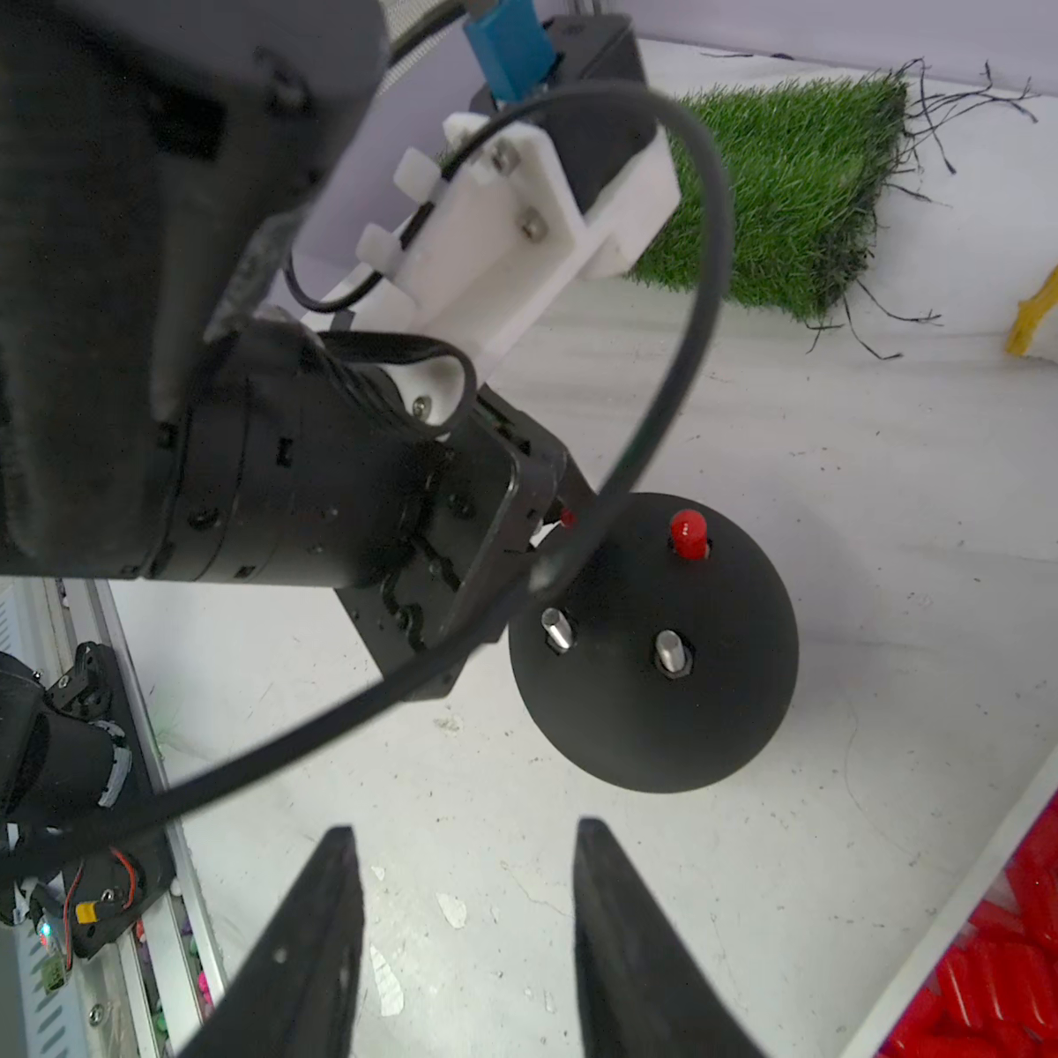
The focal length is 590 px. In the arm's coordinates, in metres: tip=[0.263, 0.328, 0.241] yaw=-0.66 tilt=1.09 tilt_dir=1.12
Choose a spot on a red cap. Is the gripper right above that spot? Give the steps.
Red cap: at (688, 526)
Where the gripper would land: (637, 913)
Offset right in the image ≈ 0.049 m
Offset up in the image ≈ 0.103 m
Image right, in the arm's axes = (cos(yaw), sin(yaw)) = (cos(-0.66), sin(-0.66)) = (0.790, -0.613)
Image up, in the arm's axes = (-sin(yaw), cos(yaw)) = (0.613, 0.790)
Move = offset right * image right + offset up * image up = 0.049 * (0.790, -0.613) + 0.103 * (0.613, 0.790) = (0.102, 0.051) m
New position = tip + move = (0.263, 0.328) + (0.102, 0.051) = (0.365, 0.379) m
Distance to move = sqrt(0.102^2 + 0.051^2) = 0.114 m
Lined up (within 0.02 m)? 0.114 >= 0.02, so no
